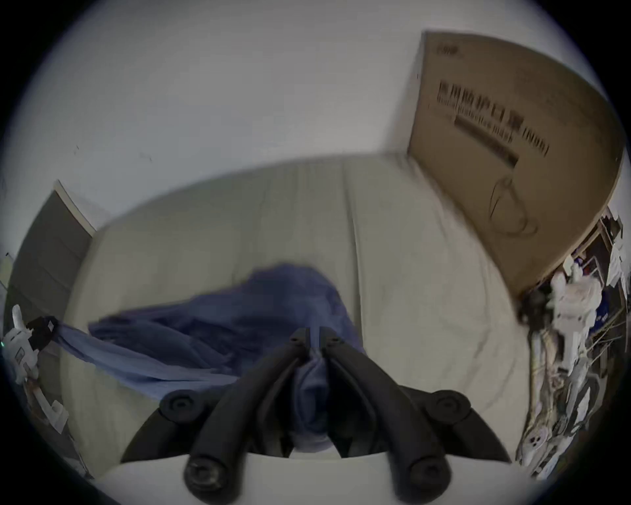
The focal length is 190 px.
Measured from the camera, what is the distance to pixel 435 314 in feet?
0.805

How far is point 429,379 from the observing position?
190 mm

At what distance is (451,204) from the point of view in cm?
39.5

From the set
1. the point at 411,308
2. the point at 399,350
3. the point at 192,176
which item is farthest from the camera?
the point at 192,176

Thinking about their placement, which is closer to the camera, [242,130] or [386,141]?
[242,130]

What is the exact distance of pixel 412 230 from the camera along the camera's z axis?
343 millimetres

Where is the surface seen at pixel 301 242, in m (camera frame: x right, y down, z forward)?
(-0.025, -0.019, 0.336)

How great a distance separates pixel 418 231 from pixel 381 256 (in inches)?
4.45

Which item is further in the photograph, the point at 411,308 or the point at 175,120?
the point at 175,120

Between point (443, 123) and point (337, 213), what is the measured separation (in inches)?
16.74

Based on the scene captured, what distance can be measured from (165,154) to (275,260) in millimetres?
551

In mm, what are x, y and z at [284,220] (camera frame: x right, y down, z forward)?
(-63, -65, 370)

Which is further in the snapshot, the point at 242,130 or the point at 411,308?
the point at 242,130

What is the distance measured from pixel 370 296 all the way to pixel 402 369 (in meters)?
0.119

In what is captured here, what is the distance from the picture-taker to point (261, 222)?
370 mm

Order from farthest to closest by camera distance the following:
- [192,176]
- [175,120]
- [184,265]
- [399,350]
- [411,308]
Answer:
[192,176], [175,120], [184,265], [411,308], [399,350]

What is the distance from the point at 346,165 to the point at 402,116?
297 millimetres

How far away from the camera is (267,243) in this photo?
338mm

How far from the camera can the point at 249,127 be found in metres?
0.447

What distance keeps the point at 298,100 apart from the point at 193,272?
51.4cm

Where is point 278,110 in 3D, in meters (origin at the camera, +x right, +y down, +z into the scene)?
(-0.104, -0.406, 0.426)

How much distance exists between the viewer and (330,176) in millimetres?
459

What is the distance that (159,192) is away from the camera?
0.515m
